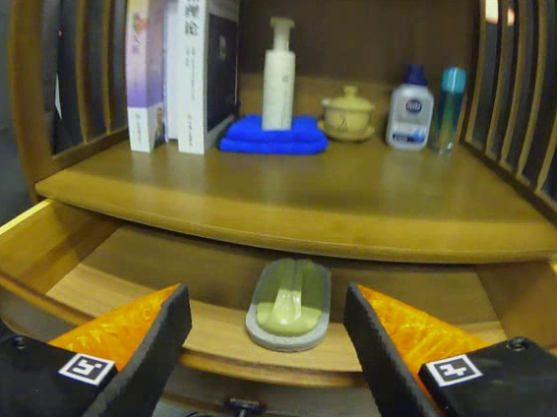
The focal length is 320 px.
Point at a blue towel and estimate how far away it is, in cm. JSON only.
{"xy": [296, 142], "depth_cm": 39.9}
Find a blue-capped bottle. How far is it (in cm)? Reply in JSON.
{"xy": [446, 119], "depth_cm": 41.5}
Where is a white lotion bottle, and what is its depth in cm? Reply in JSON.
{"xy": [279, 58], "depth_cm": 41.7}
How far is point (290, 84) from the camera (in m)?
0.43
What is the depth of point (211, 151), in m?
0.40
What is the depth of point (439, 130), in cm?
42.7
